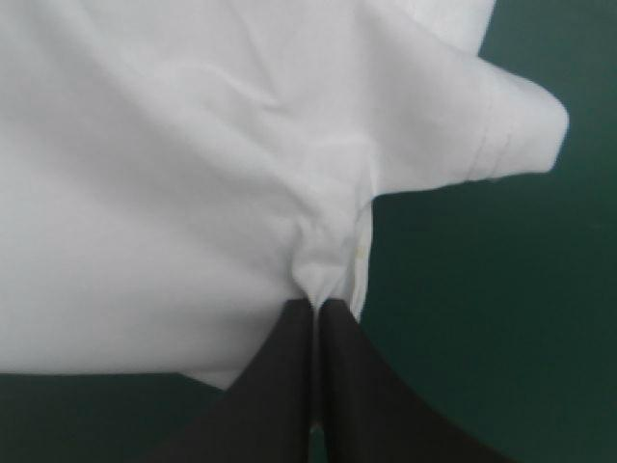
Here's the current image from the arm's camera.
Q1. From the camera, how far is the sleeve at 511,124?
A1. In this image, the depth of the sleeve at 511,124 is roughly 126 millimeters.

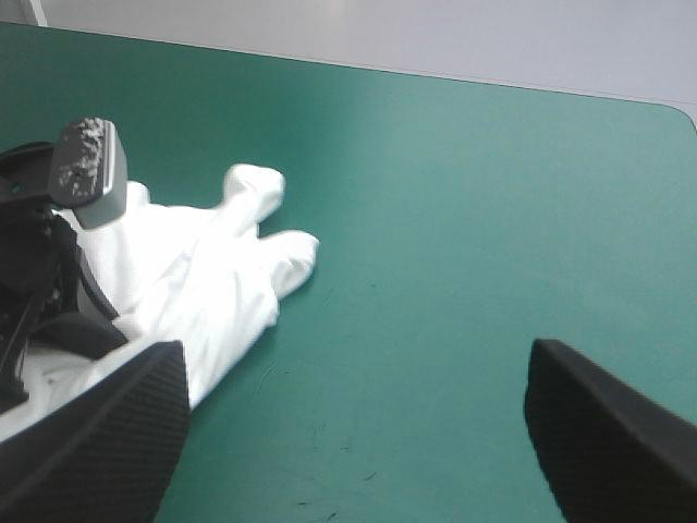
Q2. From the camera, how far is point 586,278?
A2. In this image, the depth of point 586,278 is roughly 473 millimeters.

